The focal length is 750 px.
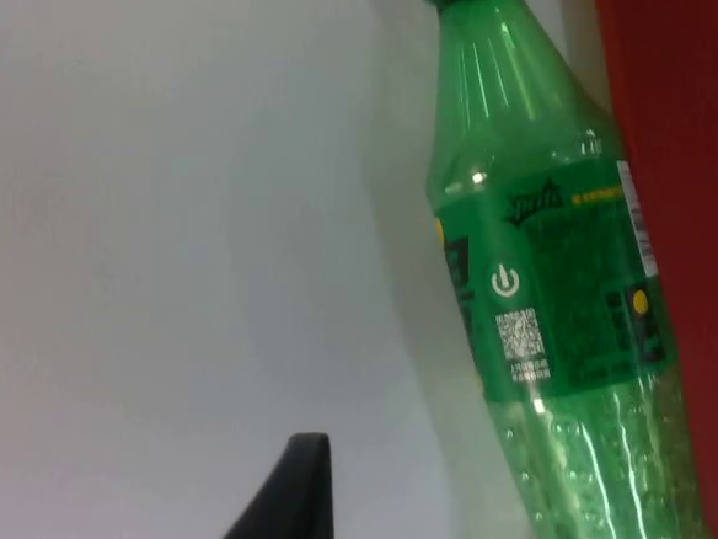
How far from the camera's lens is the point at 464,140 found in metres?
0.23

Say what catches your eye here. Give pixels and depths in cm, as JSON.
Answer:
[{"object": "green label", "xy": [556, 284], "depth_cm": 20.6}]

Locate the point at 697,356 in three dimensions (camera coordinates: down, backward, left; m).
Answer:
(0.030, -0.264, -0.117)

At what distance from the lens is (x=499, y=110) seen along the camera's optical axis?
221 millimetres

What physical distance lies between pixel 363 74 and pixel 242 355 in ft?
0.35

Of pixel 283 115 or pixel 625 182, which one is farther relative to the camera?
pixel 283 115

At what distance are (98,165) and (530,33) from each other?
5.69 inches

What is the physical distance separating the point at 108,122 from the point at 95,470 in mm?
114

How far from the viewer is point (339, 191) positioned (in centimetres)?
26.0

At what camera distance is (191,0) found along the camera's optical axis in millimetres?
261

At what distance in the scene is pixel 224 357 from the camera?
250 millimetres

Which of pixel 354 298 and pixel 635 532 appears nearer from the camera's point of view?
pixel 635 532

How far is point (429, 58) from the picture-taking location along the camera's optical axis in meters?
0.27

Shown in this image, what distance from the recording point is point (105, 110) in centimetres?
25.4

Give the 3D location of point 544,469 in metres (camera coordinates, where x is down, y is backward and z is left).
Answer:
(0.057, -0.215, -0.052)

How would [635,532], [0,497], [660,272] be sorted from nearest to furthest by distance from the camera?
[635,532]
[0,497]
[660,272]

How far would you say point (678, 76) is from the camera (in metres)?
0.28

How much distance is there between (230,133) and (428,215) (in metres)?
0.07
